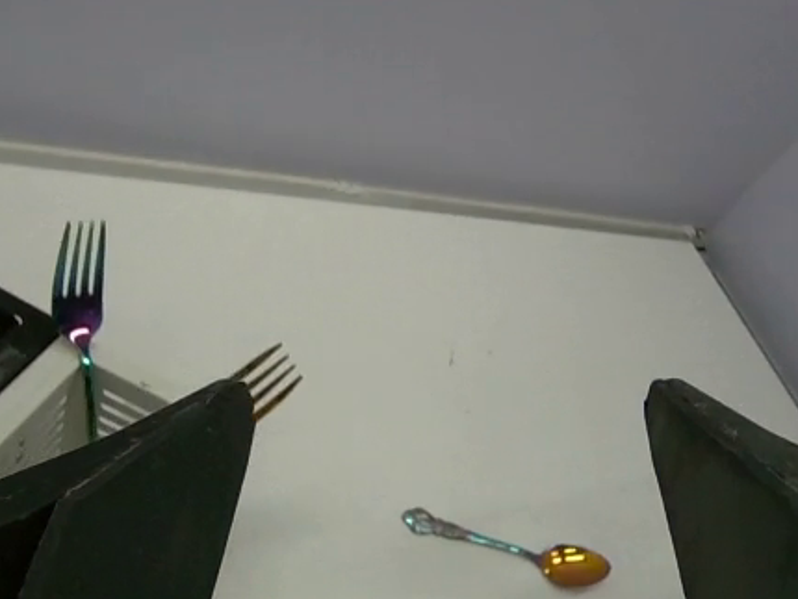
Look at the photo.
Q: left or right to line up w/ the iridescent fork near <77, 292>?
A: left
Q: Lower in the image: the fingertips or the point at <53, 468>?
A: the point at <53, 468>
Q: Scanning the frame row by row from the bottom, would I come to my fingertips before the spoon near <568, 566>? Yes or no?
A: no
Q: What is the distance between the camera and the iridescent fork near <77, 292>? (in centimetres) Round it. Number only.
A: 35
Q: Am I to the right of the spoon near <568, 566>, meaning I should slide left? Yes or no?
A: no
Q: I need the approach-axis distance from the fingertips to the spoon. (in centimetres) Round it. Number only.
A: 11
